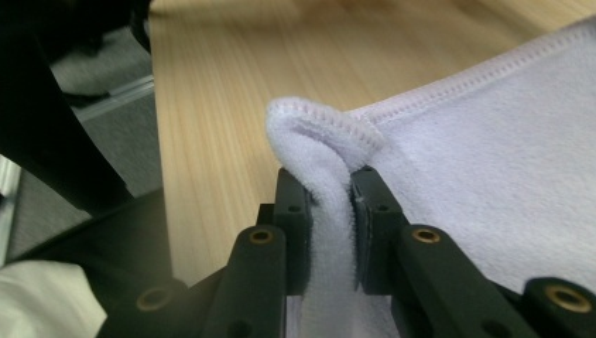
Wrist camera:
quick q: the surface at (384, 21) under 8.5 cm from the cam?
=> no
